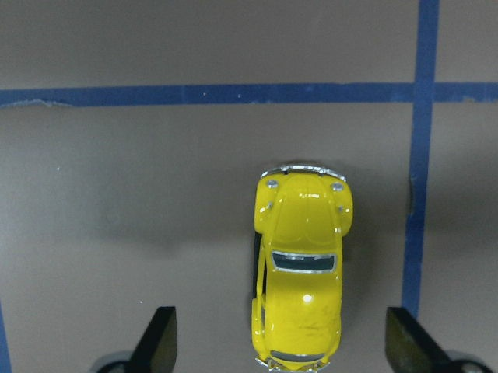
Operator here: in the gripper camera, should I jog up or down to aim at the yellow beetle car at pixel x=303, y=272?
Answer: Up.
Which way must you shift to be aligned with the yellow beetle car at pixel x=303, y=272: left or right?
Answer: Right.
